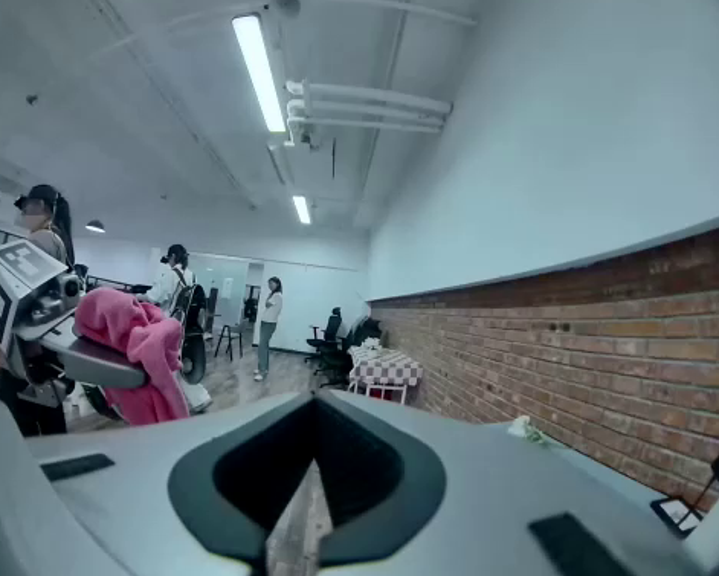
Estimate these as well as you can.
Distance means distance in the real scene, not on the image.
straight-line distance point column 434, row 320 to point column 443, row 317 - 0.5 ft
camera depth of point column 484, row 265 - 3.9 ft
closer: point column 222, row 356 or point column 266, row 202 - point column 222, row 356
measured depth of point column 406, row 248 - 8.4 ft
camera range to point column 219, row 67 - 4.5 ft
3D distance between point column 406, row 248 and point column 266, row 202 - 11.0 ft
